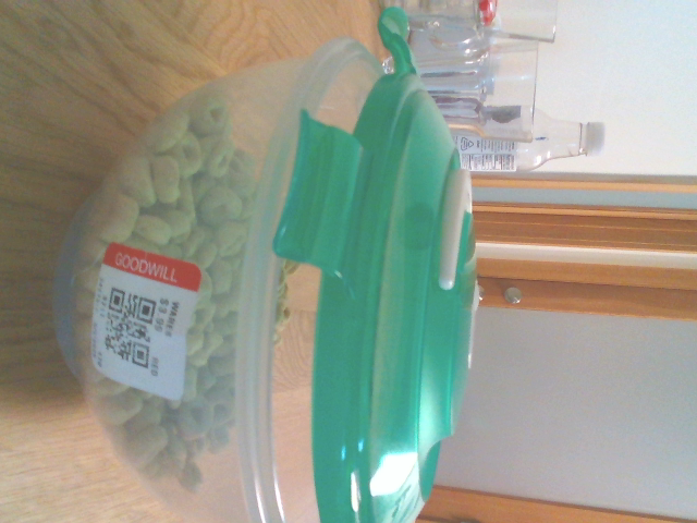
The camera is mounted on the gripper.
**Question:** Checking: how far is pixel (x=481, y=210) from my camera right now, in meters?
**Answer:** 2.321 m

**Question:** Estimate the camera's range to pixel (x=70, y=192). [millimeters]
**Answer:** 215 mm

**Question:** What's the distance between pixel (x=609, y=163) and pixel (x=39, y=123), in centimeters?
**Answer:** 120.1 cm

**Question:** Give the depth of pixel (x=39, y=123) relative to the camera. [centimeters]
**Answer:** 20.1 cm

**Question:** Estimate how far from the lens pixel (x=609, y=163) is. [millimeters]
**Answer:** 1246 mm

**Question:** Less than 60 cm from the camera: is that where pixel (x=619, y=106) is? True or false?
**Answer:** False

